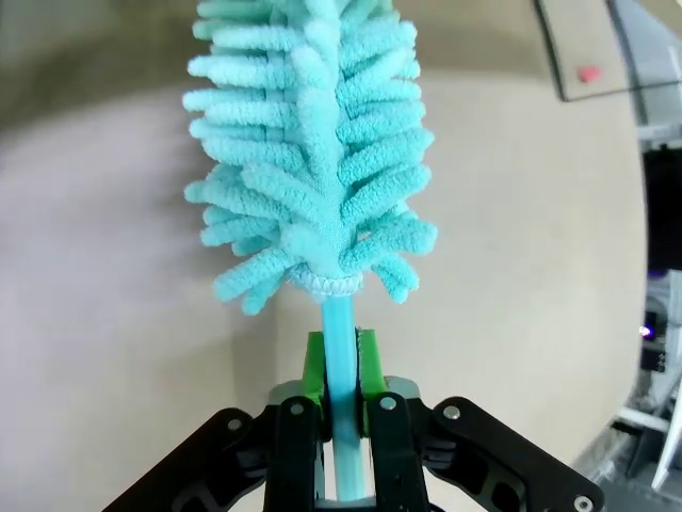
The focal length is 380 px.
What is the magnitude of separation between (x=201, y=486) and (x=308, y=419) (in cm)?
3.4

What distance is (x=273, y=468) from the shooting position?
0.081 meters

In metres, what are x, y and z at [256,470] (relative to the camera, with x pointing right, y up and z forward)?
(-0.026, -0.056, 0.097)

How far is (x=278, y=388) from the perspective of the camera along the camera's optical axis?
11.7cm

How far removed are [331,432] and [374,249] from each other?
2.42 inches

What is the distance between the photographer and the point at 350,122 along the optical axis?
0.101m

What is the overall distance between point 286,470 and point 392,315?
0.443 ft

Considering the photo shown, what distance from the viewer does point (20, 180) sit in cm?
11.5

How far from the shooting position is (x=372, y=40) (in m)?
0.096

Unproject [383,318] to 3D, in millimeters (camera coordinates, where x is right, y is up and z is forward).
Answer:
(18, -24, 205)

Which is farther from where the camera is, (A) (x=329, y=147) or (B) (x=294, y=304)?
(B) (x=294, y=304)

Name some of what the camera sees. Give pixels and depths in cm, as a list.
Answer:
- teal duster (314, 159): 9.8 cm

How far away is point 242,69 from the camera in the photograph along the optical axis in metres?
0.095

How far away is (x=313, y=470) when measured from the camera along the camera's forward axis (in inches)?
3.21

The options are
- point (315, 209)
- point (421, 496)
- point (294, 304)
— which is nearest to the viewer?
point (421, 496)

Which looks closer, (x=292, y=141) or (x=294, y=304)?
(x=292, y=141)

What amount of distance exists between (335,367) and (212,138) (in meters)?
0.078

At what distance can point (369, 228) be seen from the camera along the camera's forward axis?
0.355 feet
